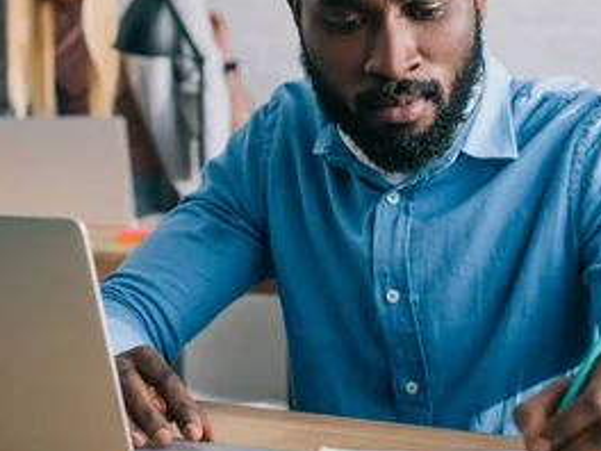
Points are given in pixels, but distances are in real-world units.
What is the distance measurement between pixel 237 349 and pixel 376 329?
32.0 inches

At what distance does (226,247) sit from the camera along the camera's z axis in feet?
5.79

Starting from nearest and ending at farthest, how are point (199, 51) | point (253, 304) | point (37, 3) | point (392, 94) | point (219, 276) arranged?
point (392, 94) → point (219, 276) → point (253, 304) → point (199, 51) → point (37, 3)

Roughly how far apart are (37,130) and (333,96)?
1761 millimetres

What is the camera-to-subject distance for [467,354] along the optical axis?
5.32 feet

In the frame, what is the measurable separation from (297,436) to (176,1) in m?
2.29

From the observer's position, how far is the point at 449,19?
1.50 metres

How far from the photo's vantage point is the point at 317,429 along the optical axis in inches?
57.6

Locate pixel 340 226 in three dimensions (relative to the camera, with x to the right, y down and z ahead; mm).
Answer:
(39, 1, 1679)

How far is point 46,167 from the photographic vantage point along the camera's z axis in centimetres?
326

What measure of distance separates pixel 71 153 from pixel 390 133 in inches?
69.4

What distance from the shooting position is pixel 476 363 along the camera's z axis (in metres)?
1.62

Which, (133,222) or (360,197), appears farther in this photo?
(133,222)

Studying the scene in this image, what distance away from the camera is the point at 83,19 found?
3876 millimetres

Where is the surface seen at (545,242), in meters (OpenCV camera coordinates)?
(0.22, 0.02, 1.59)

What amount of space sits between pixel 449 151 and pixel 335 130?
5.4 inches

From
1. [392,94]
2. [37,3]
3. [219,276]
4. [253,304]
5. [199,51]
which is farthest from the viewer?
[37,3]

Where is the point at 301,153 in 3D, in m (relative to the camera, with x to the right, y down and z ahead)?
(0.00, -0.07, 1.74)

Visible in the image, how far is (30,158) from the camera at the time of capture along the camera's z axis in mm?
3259

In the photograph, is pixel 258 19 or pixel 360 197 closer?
pixel 360 197

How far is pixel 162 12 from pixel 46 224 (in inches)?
82.7

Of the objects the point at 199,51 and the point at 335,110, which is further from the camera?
the point at 199,51

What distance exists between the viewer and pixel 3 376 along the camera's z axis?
46.2 inches
